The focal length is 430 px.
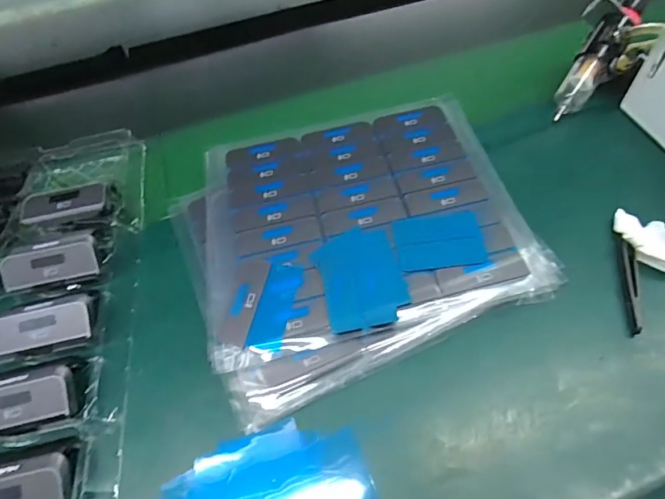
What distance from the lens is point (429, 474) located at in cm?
28.8

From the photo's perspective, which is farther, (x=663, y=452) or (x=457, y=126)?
(x=457, y=126)

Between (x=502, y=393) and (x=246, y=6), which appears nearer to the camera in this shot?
(x=502, y=393)

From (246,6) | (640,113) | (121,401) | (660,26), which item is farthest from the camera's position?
(246,6)

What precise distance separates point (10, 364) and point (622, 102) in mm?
609

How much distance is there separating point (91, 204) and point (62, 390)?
17.1 centimetres

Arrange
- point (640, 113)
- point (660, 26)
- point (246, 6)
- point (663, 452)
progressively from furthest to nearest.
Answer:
point (246, 6) → point (640, 113) → point (660, 26) → point (663, 452)

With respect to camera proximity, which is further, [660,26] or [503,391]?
[660,26]

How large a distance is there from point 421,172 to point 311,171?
102 millimetres

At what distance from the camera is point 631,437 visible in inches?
10.96

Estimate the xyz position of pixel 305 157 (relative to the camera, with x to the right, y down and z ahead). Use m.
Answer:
(-0.025, -0.089, 0.420)

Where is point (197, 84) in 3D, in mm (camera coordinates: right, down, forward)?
(-181, -223, 597)

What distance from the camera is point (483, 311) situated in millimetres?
326

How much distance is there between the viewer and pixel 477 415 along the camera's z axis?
303mm

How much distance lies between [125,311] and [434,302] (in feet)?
0.822

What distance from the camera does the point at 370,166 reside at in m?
0.406

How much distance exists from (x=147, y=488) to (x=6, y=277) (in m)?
0.214

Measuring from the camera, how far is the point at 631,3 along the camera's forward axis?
428mm

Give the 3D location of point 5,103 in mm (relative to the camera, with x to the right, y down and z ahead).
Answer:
(-422, -189, 589)

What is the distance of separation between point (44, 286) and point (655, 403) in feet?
1.579

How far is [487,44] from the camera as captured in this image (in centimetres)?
58.6

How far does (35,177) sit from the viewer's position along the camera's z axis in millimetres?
475

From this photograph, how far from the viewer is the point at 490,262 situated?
0.337 metres
